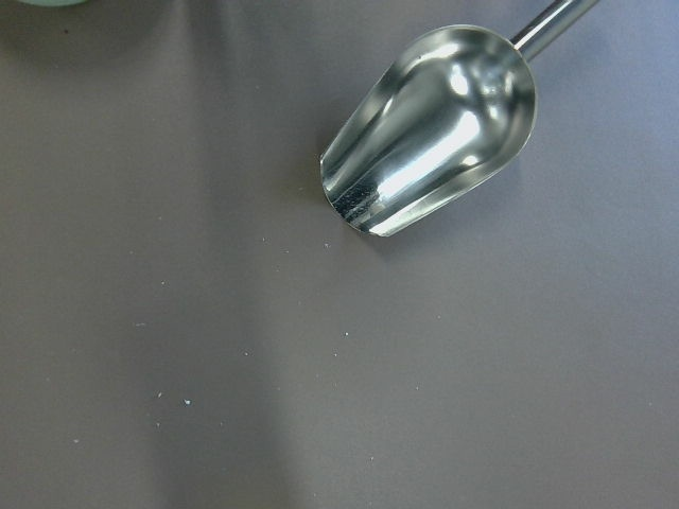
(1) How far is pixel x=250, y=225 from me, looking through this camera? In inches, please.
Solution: Looks like 13in.
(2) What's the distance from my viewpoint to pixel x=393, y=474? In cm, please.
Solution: About 34cm from the camera.
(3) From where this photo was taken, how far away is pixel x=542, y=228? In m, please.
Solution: I'd say 0.34m.
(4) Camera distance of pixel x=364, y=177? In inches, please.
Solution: The depth is 13in.
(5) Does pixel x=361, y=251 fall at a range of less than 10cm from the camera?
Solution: Nope.
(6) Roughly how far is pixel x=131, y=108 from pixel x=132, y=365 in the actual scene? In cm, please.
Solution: Just about 18cm.
